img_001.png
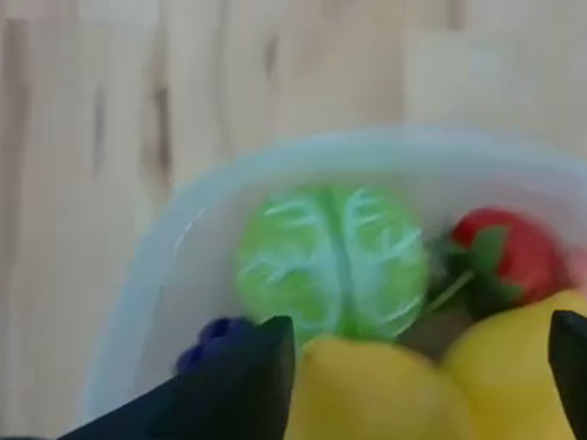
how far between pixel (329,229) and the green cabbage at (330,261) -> Around 0.3 in, point to point.
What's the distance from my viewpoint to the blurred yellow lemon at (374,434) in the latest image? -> 4.7 in.
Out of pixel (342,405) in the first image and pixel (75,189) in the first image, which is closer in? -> Pixel (342,405) in the first image sits closer.
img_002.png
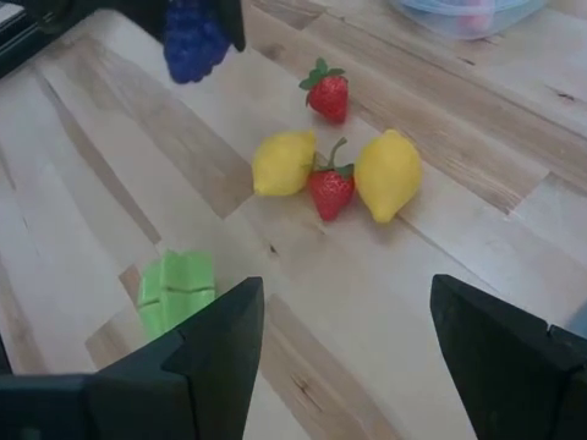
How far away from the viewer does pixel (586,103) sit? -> About 10.4 in.
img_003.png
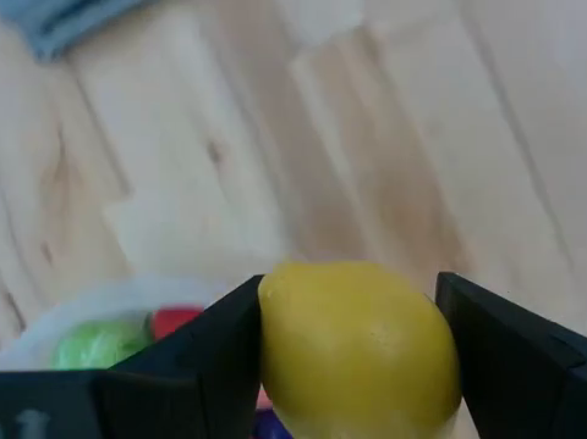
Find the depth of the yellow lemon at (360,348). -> Looks like 2.9 in.
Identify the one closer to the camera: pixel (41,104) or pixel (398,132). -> pixel (398,132)
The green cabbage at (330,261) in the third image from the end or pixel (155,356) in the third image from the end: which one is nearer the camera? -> Closer: the green cabbage at (330,261) in the third image from the end
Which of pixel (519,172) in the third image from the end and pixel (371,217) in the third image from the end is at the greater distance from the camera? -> Pixel (519,172) in the third image from the end.
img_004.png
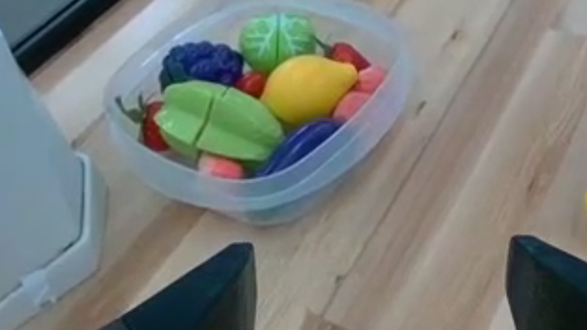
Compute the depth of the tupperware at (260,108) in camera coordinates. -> Depth: 14.1 in.
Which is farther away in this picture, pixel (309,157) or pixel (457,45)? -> Pixel (457,45) is farther.
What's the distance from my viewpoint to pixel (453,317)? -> Close to 11.5 in.
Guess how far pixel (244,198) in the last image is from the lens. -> Approximately 12.3 in.
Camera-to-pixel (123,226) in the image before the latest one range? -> The depth is 9.1 in.
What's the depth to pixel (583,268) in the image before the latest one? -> The camera is 7.4 in from pixel (583,268) in the image before the latest one.
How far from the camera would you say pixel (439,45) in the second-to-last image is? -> It's about 7.7 in away.
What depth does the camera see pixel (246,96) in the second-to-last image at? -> 8.5 in, roughly.
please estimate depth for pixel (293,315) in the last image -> I'd say 12.3 in.
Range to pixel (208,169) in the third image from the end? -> Estimated at 13.2 in.
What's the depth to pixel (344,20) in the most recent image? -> Roughly 15.7 in.
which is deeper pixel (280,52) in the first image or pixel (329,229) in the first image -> pixel (280,52) in the first image
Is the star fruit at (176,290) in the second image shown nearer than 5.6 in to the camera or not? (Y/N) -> N.
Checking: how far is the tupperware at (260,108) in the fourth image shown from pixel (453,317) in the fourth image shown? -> It comes to 6.3 in.
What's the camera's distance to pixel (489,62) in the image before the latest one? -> About 7.6 in.
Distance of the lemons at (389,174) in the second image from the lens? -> Looks like 9.5 in.
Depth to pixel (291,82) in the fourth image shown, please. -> It's 14.2 in away.
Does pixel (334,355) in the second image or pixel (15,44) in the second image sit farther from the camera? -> Pixel (15,44) in the second image, it's more distant.
